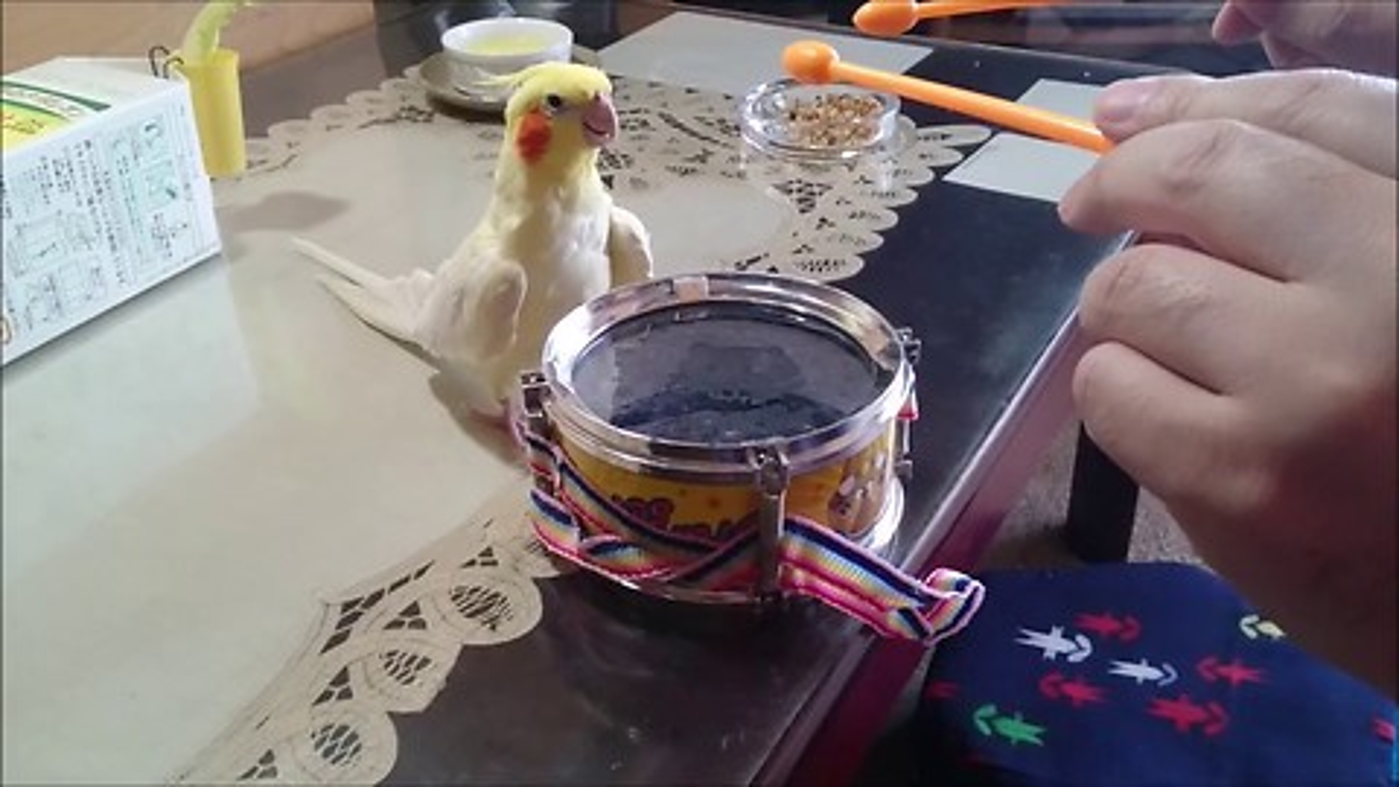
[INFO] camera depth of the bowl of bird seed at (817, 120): 130.6cm.
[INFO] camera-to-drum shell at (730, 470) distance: 87.3cm.
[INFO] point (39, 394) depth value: 103.7cm.
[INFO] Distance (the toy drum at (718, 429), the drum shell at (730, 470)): 3.2cm.
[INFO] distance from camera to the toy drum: 90.0cm.
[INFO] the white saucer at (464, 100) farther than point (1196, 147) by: 58.2cm.
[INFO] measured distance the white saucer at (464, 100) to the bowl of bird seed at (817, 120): 21.9cm.
